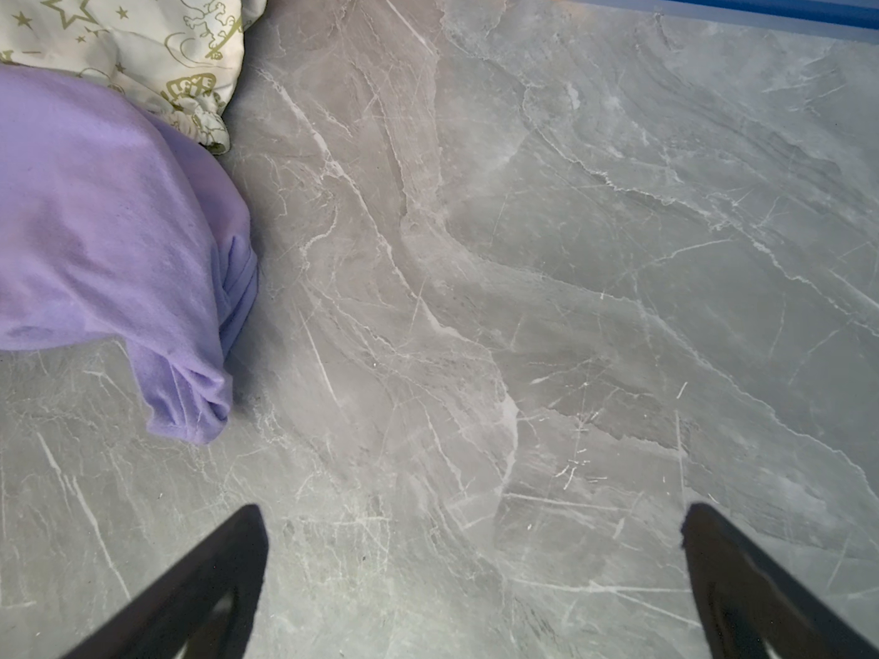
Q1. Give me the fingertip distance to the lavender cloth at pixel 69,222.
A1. I'd put it at 29.0 cm.

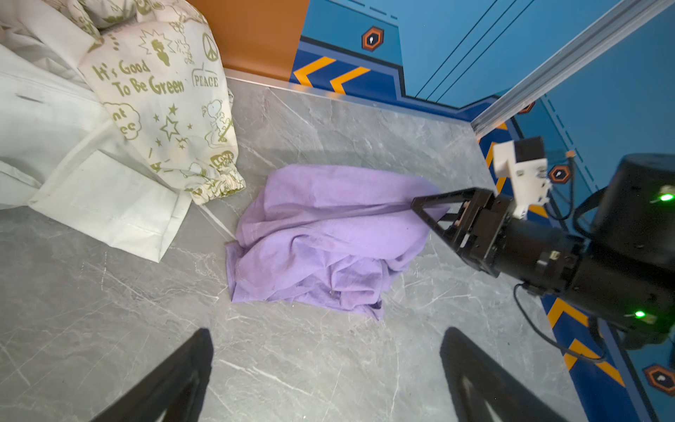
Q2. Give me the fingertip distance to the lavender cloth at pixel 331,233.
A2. I'd put it at 20.6 cm.

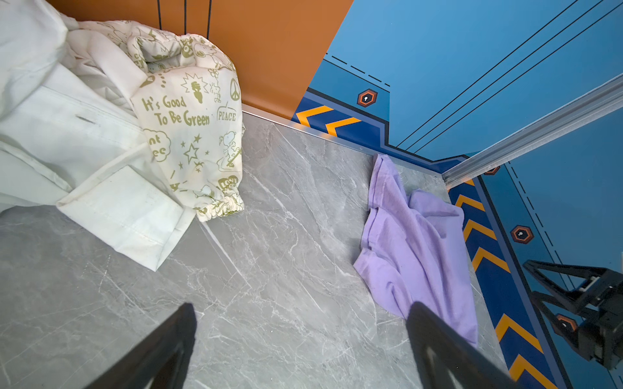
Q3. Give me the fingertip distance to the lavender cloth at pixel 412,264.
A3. I'd put it at 43.8 cm.

